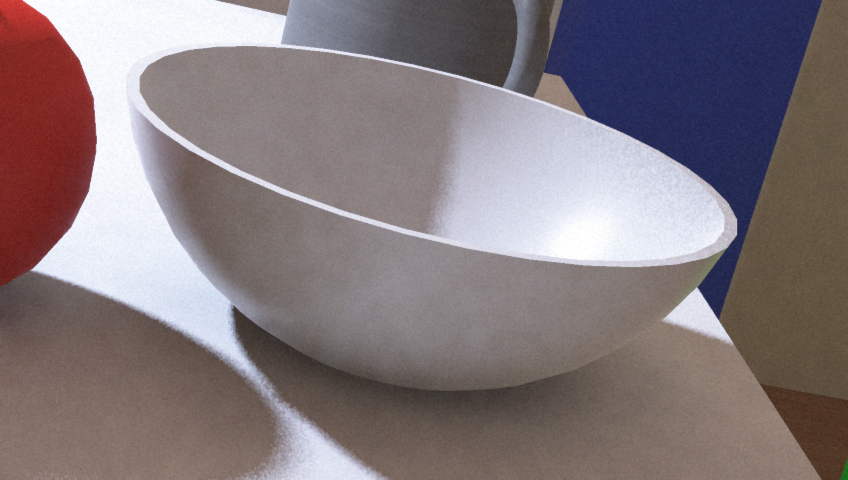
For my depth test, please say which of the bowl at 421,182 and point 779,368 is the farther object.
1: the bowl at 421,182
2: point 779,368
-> 2
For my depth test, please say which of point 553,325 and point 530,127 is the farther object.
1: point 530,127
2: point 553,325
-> 1
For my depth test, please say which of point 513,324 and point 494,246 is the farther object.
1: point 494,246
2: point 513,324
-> 1
